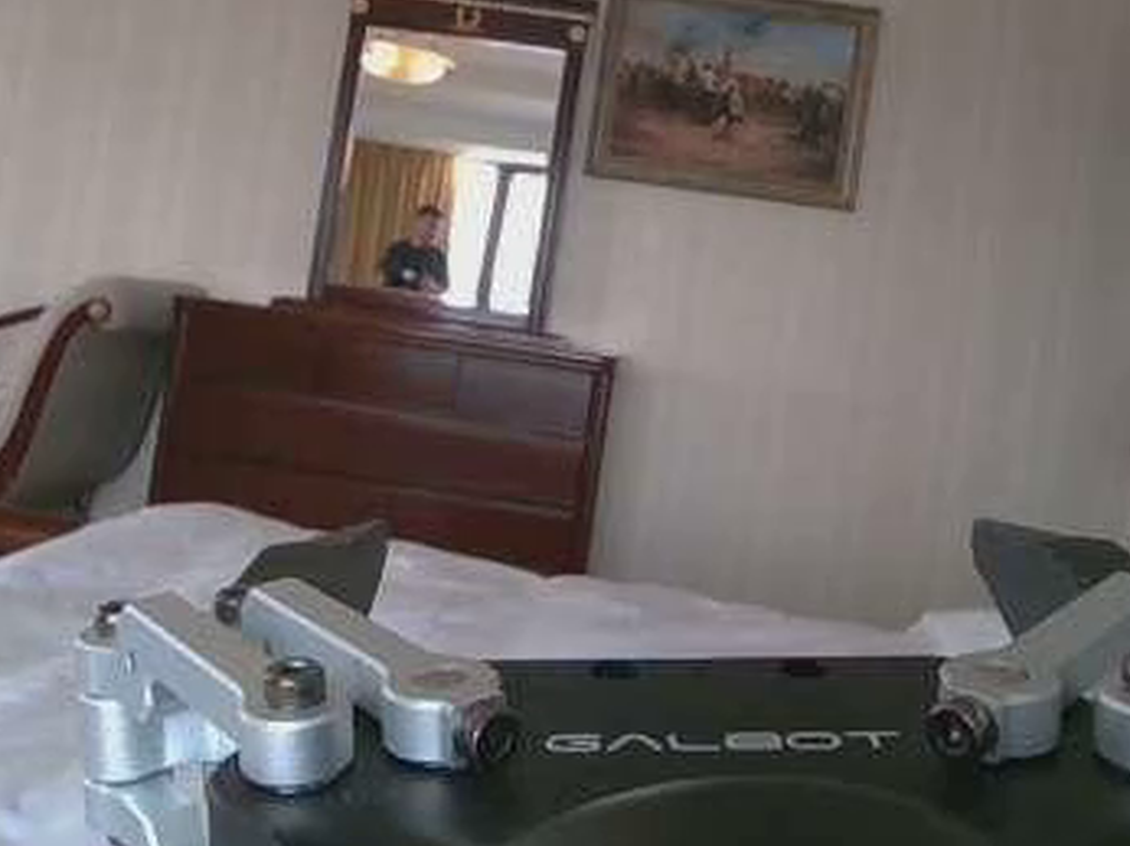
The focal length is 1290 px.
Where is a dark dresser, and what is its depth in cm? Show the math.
Location: (315, 413)
Edge pixels: (171, 379), (598, 456)
Apparent span = √((598 - 171)² + (456 - 379)²) = 434 px
Physical span ≈ 110.5 cm
Depth = focal length × physical span / apparent span = 1290 × 110.5 / 434 = 328.4 cm
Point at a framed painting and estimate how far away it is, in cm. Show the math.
Location: (733, 89)
Edge pixels: (603, 74), (865, 109)
Apparent span = √((865 - 603)² + (109 - 74)²) = 264 px
Physical span ≈ 76.2 cm
Depth = focal length × physical span / apparent span = 1290 × 76.2 / 264 = 372.3 cm
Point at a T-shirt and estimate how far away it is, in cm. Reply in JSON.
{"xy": [406, 266], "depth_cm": 371.0}
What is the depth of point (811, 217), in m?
3.71
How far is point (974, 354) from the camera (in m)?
3.67
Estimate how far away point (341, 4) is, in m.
3.77
